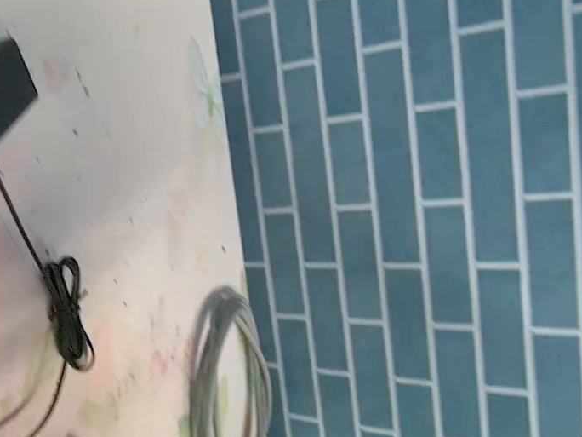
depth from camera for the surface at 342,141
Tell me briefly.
Around 694mm.
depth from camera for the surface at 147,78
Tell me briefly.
Around 465mm.
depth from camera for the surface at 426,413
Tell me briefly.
Around 742mm.
